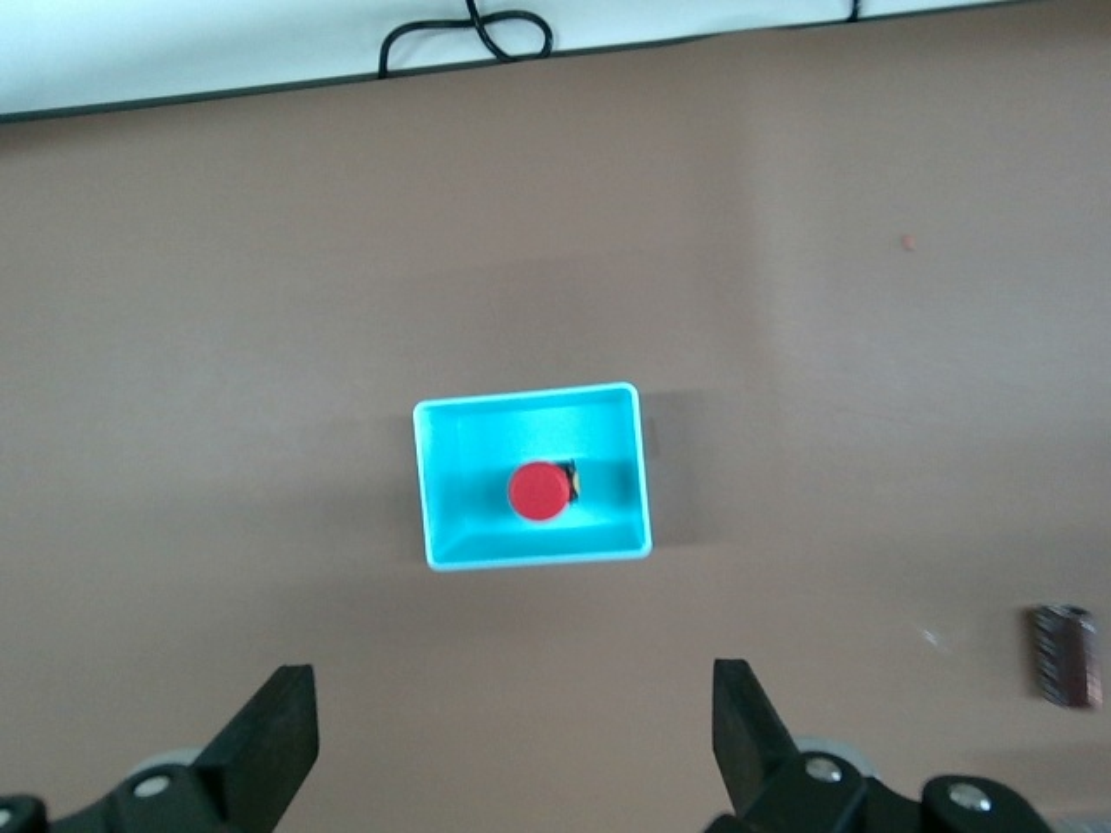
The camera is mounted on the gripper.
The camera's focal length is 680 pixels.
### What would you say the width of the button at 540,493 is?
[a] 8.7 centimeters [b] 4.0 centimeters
[b]

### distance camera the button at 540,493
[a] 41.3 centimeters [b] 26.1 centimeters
[a]

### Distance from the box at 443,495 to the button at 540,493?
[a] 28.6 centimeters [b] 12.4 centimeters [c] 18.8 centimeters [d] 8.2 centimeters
[d]

